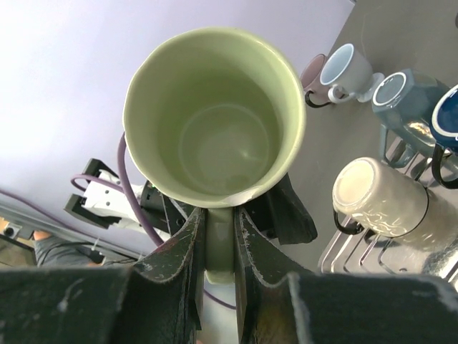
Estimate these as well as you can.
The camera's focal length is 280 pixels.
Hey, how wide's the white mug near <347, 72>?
0.115 metres.

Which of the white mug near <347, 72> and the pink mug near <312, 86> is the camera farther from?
The pink mug.

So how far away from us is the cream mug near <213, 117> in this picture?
0.173 metres.

